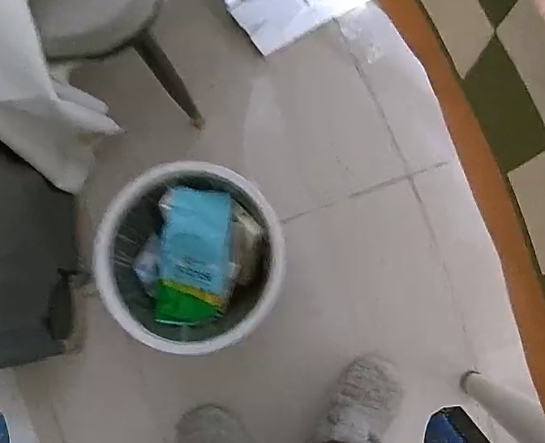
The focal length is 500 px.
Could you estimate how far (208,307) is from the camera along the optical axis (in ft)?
2.336

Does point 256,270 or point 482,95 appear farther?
point 256,270

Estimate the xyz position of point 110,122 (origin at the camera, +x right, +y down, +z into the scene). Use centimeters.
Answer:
(-26.8, -17.0, 79.6)

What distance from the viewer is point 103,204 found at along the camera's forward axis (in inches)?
36.95

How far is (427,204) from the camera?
34.82 inches

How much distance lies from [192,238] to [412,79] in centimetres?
54.9

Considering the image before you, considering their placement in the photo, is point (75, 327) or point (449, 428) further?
point (75, 327)

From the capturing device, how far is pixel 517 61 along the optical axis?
25.1 centimetres

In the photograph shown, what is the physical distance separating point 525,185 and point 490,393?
53.4 cm

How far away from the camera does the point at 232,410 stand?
858mm

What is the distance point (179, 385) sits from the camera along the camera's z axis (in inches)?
34.43

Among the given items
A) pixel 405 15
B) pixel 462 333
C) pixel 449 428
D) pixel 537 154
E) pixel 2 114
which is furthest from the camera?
pixel 462 333

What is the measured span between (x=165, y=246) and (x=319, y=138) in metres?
0.388

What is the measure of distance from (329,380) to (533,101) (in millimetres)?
699

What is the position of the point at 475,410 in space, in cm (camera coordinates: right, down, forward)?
(38.6, 33.9, 82.1)

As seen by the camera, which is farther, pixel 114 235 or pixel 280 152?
pixel 280 152

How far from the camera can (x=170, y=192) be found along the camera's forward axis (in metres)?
0.678

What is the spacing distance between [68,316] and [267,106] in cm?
54.9

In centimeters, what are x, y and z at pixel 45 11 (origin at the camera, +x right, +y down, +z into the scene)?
(-26.7, -26.2, 52.1)

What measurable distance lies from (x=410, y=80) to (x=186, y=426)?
770 mm

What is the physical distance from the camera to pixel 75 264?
90.1 centimetres

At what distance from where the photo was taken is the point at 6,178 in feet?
2.306

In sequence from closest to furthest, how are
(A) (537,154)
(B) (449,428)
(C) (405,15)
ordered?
(B) (449,428) < (A) (537,154) < (C) (405,15)
